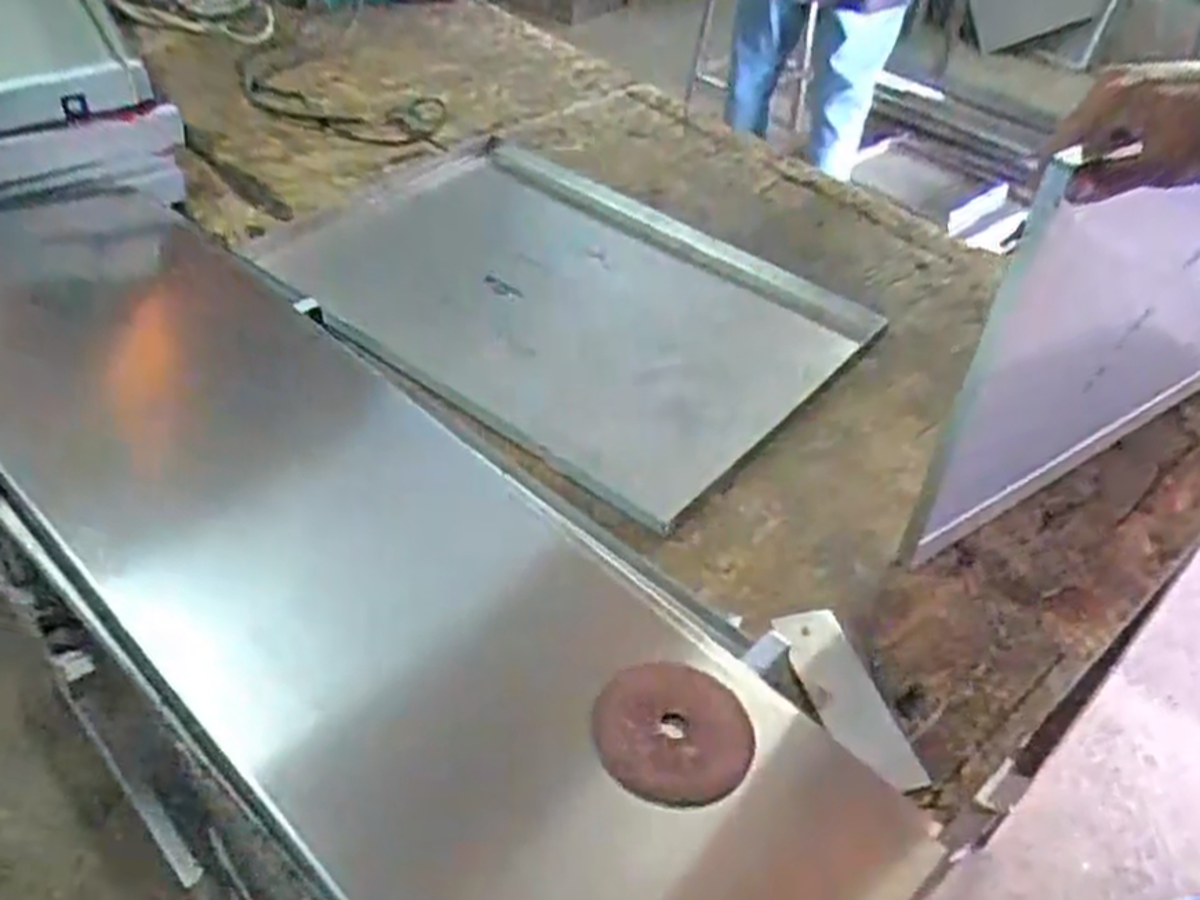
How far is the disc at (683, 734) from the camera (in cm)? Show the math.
Endpoints: (591, 734), (754, 734)
Real size ≈ 9.1 cm
Size in the image = 754 − 591 = 163 px
Focal length ≈ 1030 px
Depth = focal length × real size ÷ size in the image = 1030 × 9.1 ÷ 163 = 57.5 cm
